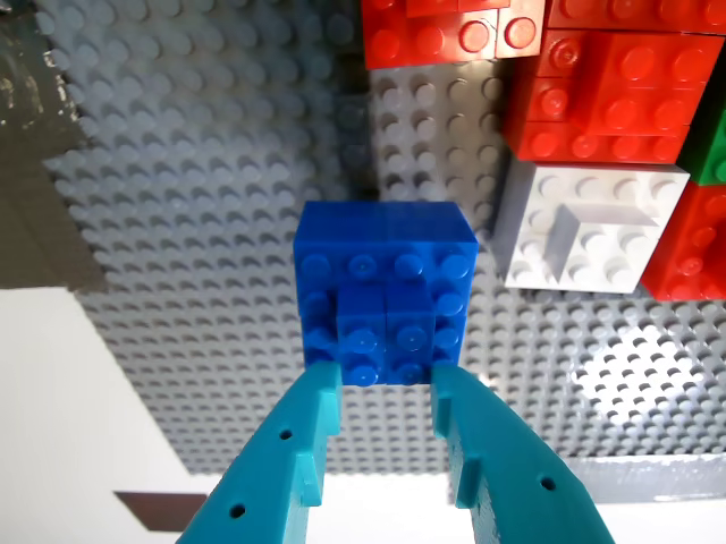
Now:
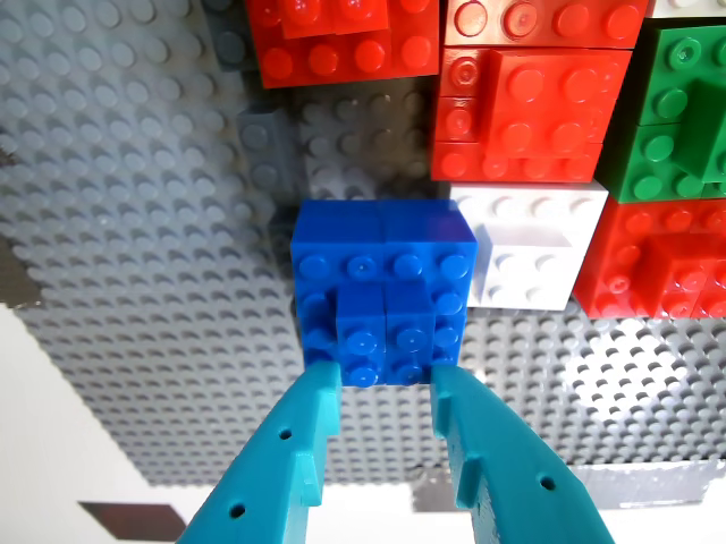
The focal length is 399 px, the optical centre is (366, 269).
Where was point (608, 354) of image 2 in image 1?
[660, 342]
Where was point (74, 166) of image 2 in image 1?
[153, 150]
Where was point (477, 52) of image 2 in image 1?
[579, 34]
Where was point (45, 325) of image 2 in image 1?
[105, 310]
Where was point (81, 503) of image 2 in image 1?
[116, 493]
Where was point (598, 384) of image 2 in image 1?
[647, 374]
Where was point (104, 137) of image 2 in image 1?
[187, 122]
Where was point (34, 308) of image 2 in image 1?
[95, 292]
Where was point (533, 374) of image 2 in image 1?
[584, 363]
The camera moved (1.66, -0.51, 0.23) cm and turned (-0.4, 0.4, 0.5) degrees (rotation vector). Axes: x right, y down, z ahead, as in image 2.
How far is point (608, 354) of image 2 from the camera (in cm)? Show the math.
In image 1: (660, 342)
Lens distortion: small
Without the rotation = (660, 342) rotated by (0.4, -0.4, -0.5) degrees = (656, 336)
Parallax in x = 656 - 608 = 48 px
Pixels from centre = 656 - 366 = 290 px
Depth = (focal length * move right - pixels from centre * move ahead) / parallax = (399 * 1.66 - 290 * 0.23) / 48 = (662.34 - 66.7) / 48 = 595.64 / 48 = 12.4 cm
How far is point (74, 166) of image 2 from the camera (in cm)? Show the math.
In image 1: (153, 150)
Lens distortion: small
Without the rotation = (153, 150) rotated by (0.4, -0.4, -0.5) degrees = (148, 148)
Parallax in x = 148 - 74 = 74 px
Pixels from centre = 148 - 366 = -218 px
Depth = (focal length * move right - pixels from centre * move ahead) / parallax = (399 * 1.66 - (-218) * 0.23) / 74 = (662.34 - (-50.14)) / 74 = 712.48 / 74 = 9.6 cm
